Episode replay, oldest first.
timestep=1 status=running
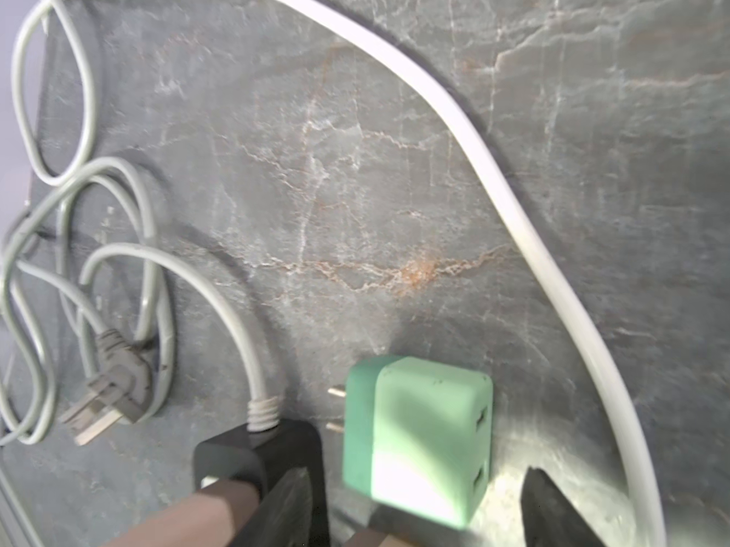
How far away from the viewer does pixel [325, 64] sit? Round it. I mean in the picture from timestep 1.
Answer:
17 centimeters
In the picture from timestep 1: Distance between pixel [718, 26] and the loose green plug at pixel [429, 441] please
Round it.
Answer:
13 centimeters
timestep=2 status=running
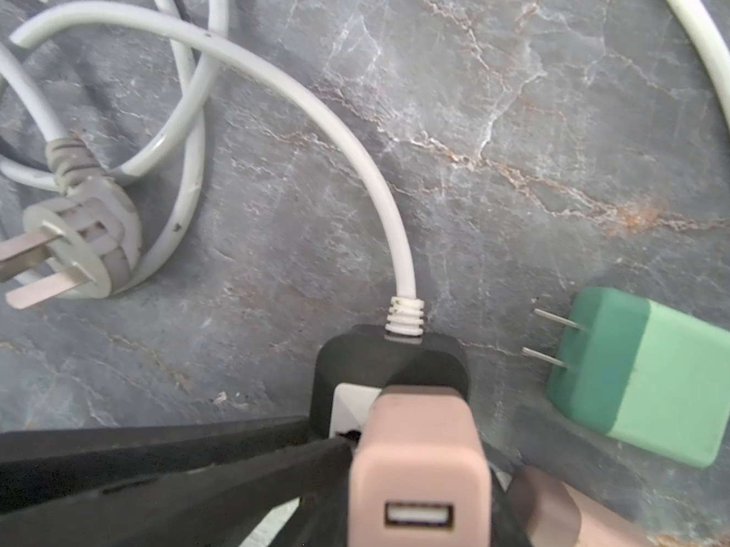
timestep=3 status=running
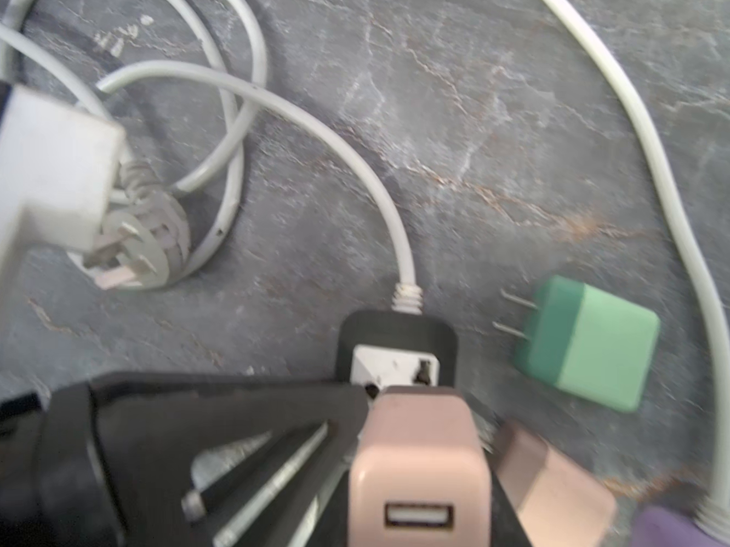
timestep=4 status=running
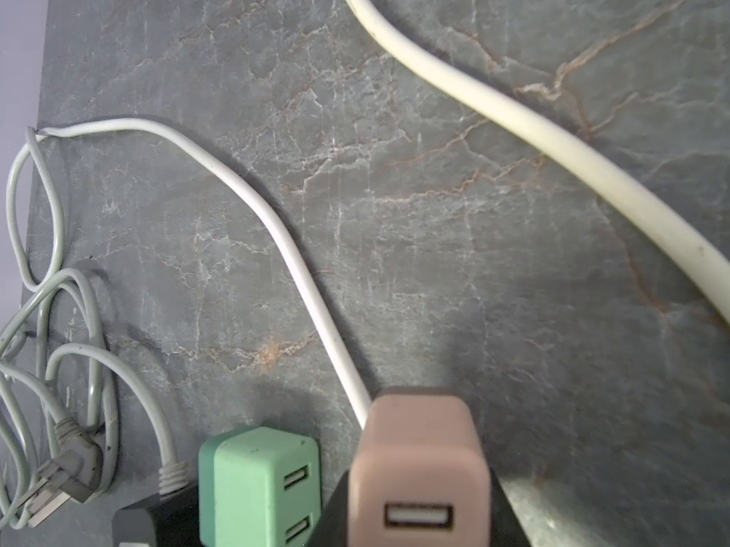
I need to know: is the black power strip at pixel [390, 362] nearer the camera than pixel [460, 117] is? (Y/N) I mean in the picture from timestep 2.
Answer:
Y
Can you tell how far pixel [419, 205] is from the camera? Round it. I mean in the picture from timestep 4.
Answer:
13 centimeters
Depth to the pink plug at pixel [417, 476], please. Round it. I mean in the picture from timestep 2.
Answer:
6 centimeters
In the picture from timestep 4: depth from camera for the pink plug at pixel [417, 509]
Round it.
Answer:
7 centimeters
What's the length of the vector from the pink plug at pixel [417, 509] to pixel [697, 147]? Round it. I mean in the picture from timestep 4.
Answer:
10 centimeters
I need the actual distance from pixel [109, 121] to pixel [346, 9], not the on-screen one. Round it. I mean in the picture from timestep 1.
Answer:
22 centimeters
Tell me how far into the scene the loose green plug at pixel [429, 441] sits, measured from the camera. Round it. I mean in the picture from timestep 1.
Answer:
11 centimeters
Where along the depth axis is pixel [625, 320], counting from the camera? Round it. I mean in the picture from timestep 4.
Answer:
9 centimeters
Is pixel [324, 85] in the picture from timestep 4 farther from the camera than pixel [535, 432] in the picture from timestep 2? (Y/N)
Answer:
Y
